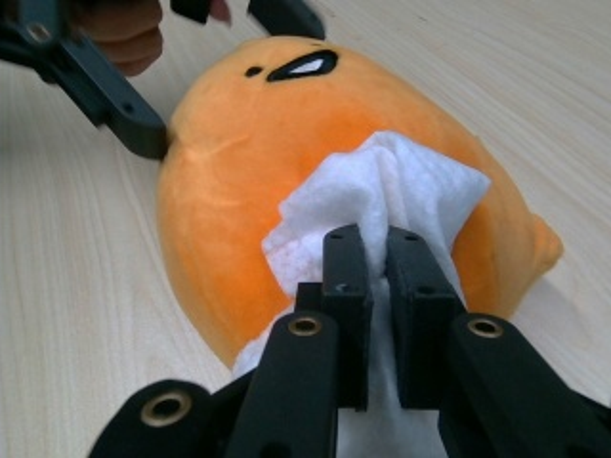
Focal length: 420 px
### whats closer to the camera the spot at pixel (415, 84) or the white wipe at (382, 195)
white wipe at (382, 195)

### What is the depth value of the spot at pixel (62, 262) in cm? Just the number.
23.1

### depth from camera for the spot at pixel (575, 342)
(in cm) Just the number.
16.4

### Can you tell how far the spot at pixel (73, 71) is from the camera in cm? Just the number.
13.6

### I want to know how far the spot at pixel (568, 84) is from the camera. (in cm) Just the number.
26.5

